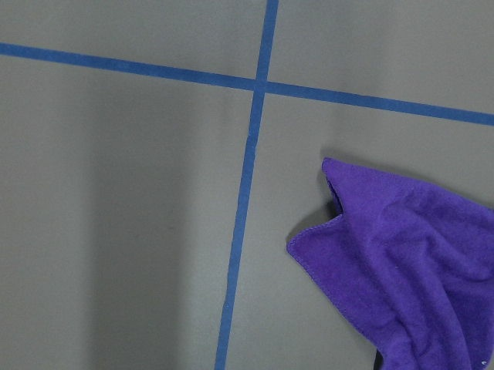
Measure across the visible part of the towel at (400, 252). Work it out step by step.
True span ~ 16.2 cm
Opposite edges: (377, 348), (418, 180)
Apparent span = sqrt((418 - 377)**2 + (348 - 180)**2) = 173 px
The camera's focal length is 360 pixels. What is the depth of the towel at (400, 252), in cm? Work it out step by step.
Distance from the camera = focal length * true span / apparent span = 360 * 16.2 / 173 = 33.7 cm
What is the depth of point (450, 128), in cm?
32.1
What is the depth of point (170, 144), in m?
0.319
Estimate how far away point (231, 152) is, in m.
0.320
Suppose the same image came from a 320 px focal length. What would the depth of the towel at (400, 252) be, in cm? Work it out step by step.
Distance from the camera = focal length * true span / apparent span = 320 * 16.2 / 173 = 30.0 cm
